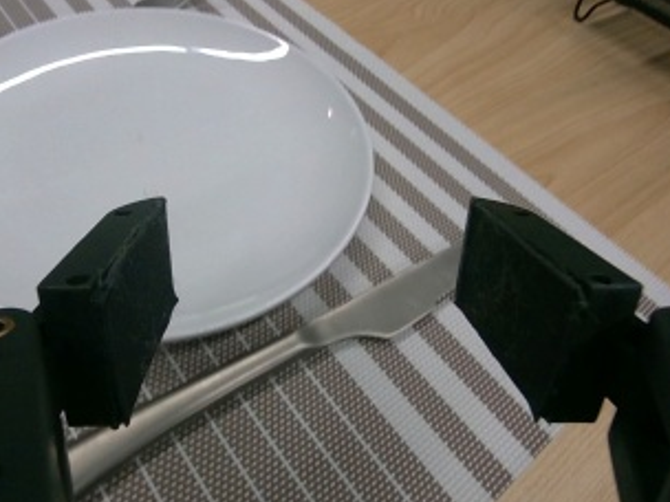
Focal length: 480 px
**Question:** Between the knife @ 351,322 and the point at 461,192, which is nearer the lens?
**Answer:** The knife @ 351,322

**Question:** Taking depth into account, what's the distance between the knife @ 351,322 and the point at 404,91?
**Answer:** Approximately 6.2 inches

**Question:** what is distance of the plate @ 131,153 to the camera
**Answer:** Approximately 8.3 inches

